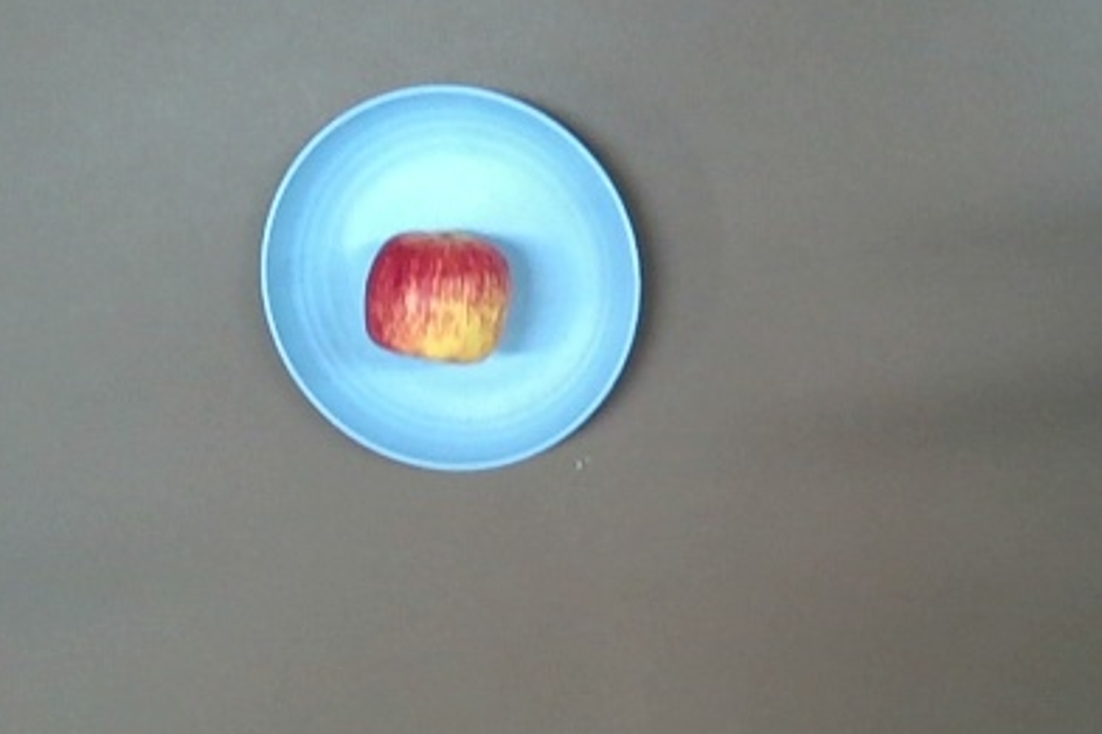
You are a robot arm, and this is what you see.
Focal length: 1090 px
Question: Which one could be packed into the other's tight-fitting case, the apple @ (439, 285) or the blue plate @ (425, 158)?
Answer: The apple

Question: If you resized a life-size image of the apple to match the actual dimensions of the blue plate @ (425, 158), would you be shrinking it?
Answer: No

